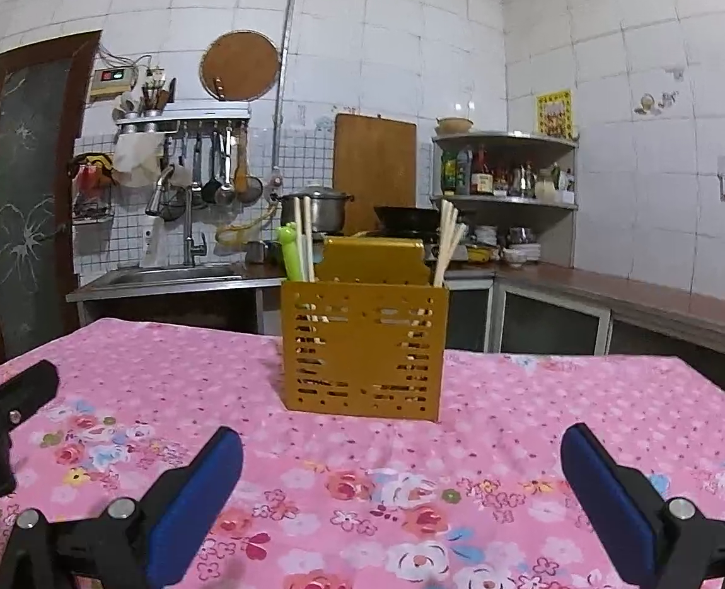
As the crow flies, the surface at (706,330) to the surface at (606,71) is 1.4m.
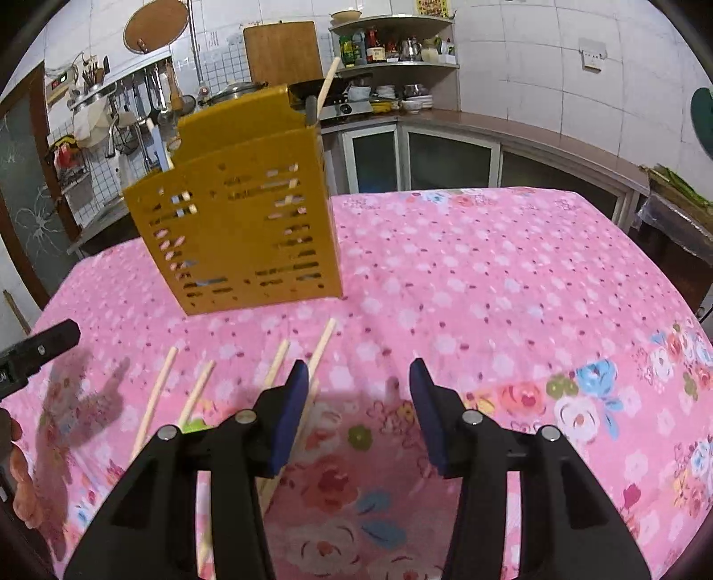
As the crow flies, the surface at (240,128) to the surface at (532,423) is 0.3m.
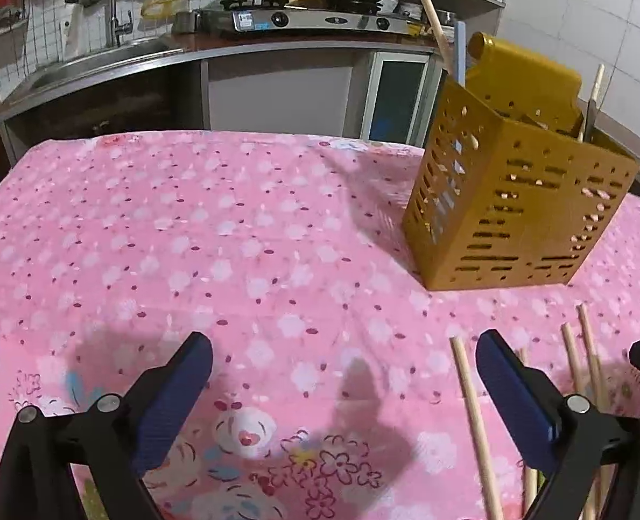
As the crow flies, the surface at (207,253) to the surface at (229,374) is 0.1m.
